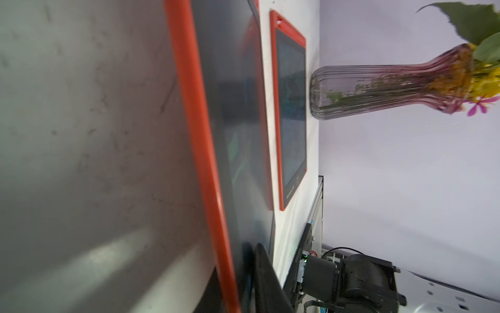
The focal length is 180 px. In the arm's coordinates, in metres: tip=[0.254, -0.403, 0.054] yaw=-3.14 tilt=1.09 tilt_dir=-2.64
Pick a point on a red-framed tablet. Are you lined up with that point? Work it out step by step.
Red-framed tablet: pixel (287, 39)
Going straight down, the gripper lands at: (200, 237)
Error right in the picture ≈ 0.137 m
Error up in the picture ≈ 0.180 m
Picture right, in the arm's axes = (cos(yaw), sin(yaw)) = (cos(-3.14), sin(-3.14)) = (-1.000, -0.002)
Picture up, in the arm's axes = (-sin(yaw), cos(yaw)) = (0.002, -1.000)
Move = error right * picture right + error up * picture up = 0.137 * (-1.000, -0.002) + 0.180 * (0.002, -1.000) = (-0.137, -0.180) m
New position = tip + move = (0.254, -0.403) + (-0.137, -0.180) = (0.117, -0.583) m
Distance to move = sqrt((-0.137)^2 + (-0.180)^2) = 0.226 m
Lined up (within 0.02 m)? 0.226 >= 0.02, so no
